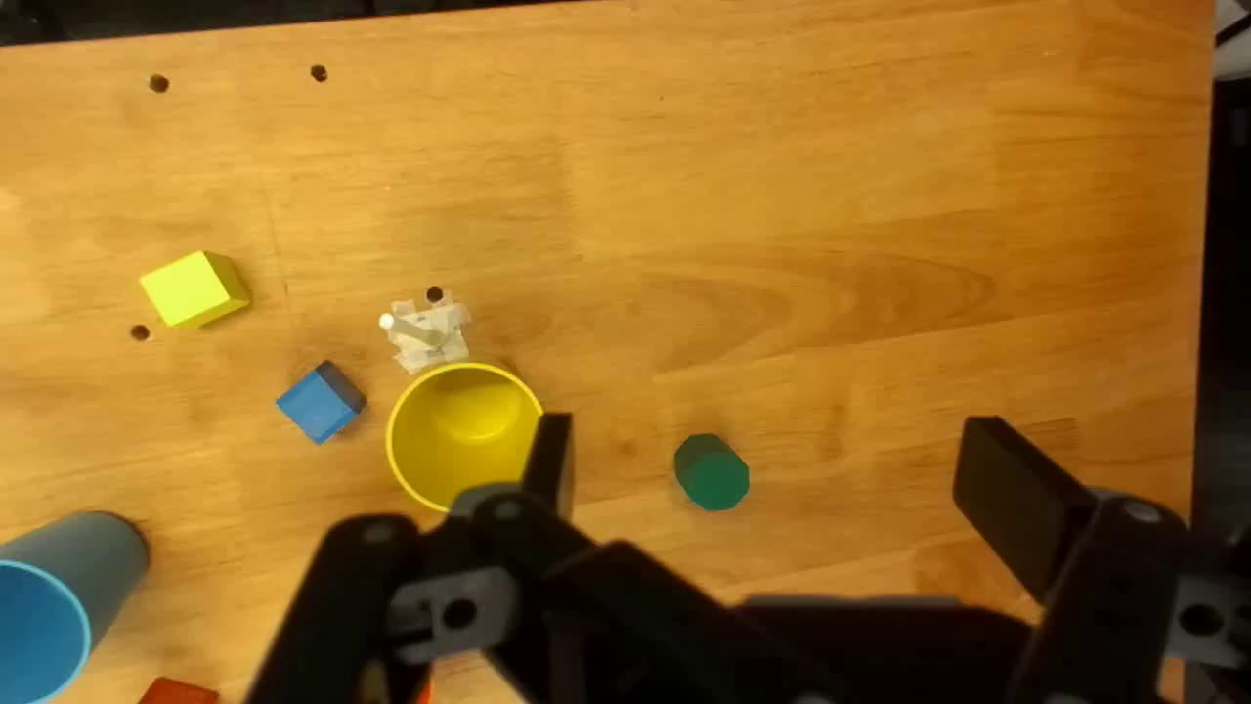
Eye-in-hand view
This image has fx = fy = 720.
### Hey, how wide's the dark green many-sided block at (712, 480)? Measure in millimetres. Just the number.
52

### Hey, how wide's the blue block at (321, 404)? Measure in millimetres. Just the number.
37

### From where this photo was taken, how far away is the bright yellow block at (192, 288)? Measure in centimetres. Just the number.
37.0

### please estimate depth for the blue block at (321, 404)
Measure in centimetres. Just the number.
39.1

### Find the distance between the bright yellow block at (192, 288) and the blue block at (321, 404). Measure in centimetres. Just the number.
8.6

